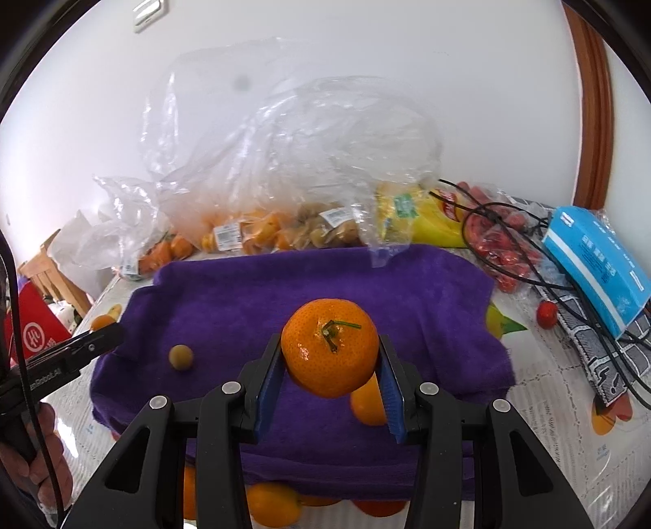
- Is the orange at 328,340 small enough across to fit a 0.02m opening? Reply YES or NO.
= NO.
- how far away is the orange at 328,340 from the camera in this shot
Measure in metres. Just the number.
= 0.093
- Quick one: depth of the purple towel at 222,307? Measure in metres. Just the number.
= 0.260
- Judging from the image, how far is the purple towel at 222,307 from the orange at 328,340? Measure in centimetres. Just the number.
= 20.5
